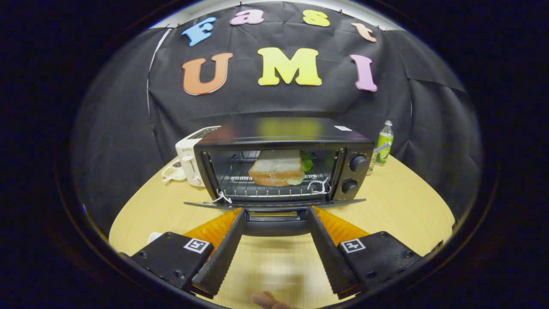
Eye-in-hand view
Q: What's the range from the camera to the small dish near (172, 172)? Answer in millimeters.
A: Close to 369 mm.
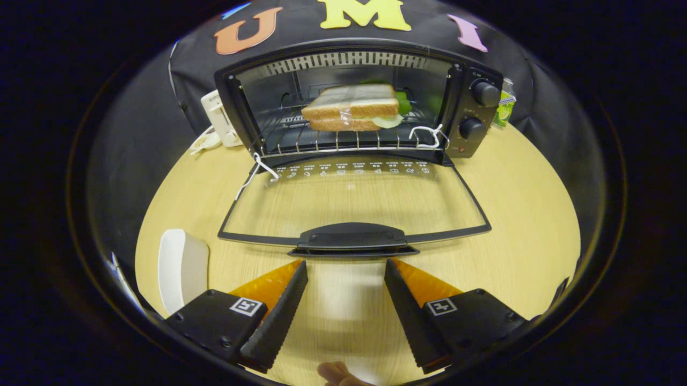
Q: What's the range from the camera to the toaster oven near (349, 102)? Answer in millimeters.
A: Close to 150 mm.
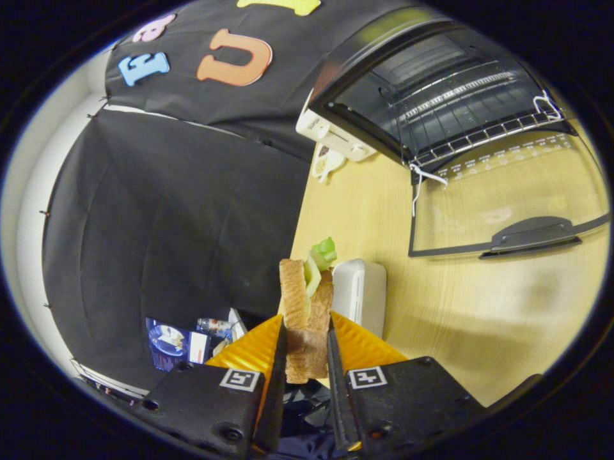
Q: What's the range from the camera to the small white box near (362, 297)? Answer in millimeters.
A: Close to 208 mm.
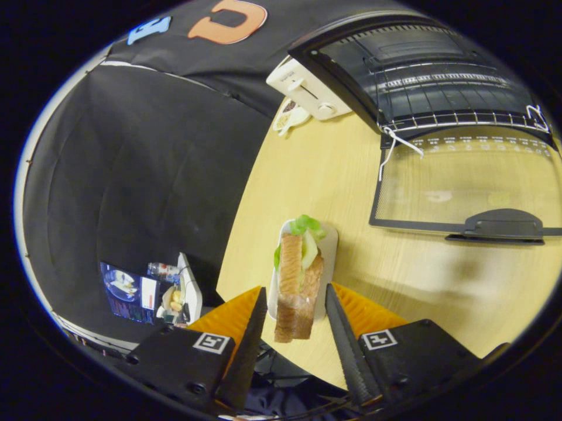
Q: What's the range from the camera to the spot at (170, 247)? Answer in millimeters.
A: Close to 713 mm.
